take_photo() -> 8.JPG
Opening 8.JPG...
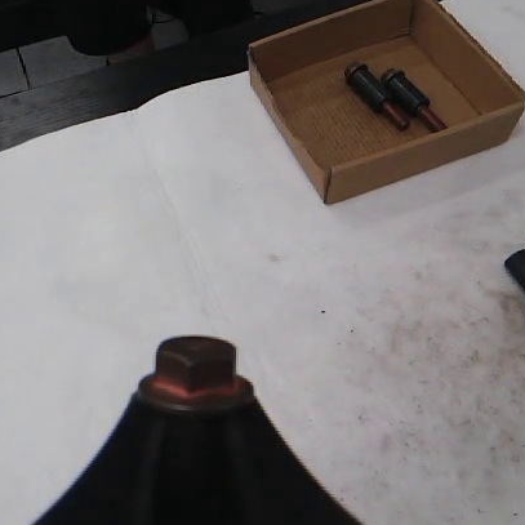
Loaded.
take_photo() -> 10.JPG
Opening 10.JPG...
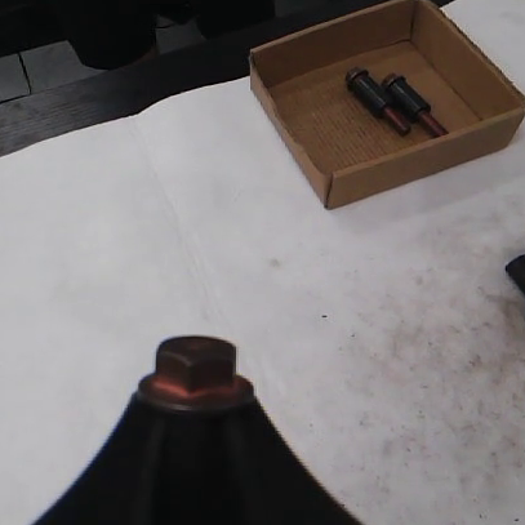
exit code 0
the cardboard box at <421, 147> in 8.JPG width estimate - 16.8 centimetres.
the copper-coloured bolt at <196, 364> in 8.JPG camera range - 10.6 centimetres.
